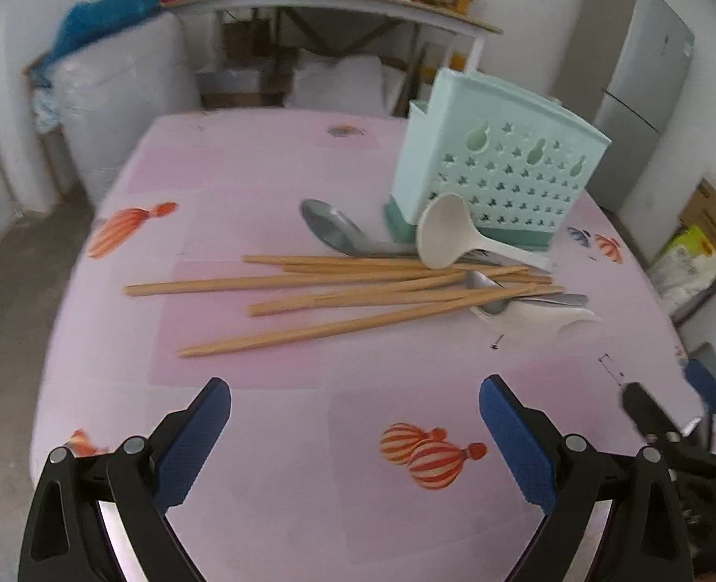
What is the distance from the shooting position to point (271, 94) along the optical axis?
1032 mm

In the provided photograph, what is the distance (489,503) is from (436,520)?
1.25 inches

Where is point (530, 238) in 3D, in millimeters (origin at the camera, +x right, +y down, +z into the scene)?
(165, -51, 263)

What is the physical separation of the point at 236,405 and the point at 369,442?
0.069m

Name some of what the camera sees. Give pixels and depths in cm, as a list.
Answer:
- white ladle (443, 230): 22.0 cm
- pink table (262, 479): 12.0 cm
- mint-green utensil holder (494, 174): 19.8 cm
- white rice paddle (542, 316): 22.1 cm
- metal spoon (329, 225): 20.1 cm

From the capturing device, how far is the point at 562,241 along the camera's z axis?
308 mm

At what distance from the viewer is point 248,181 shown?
0.266m

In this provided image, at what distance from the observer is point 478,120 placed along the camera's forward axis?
16.1 centimetres

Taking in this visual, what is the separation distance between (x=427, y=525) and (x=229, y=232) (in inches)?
9.00

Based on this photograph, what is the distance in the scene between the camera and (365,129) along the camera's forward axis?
391mm

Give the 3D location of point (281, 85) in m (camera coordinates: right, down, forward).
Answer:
(-0.316, -0.858, 1.072)

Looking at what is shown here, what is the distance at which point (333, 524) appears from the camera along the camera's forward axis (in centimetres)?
11.2

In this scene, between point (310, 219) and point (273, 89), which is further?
point (273, 89)

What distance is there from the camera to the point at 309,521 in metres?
0.110

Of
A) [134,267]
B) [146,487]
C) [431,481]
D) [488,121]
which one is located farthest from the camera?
[134,267]

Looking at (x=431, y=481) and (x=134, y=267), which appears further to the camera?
(x=134, y=267)

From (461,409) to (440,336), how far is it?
0.164 ft

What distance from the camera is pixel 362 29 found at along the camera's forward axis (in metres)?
1.287
